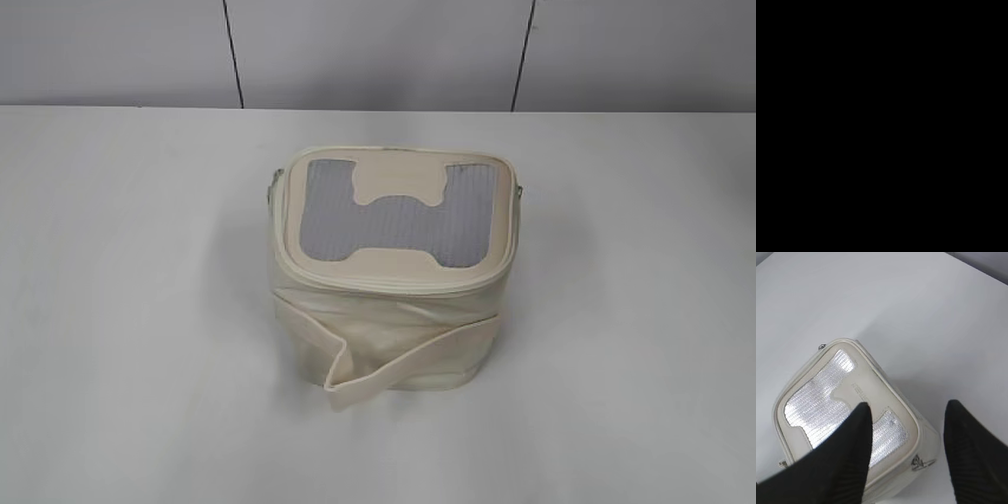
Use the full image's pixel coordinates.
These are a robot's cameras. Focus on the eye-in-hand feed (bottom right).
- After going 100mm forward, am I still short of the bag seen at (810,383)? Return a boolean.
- True
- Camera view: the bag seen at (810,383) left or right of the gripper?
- It's left for the bag seen at (810,383).
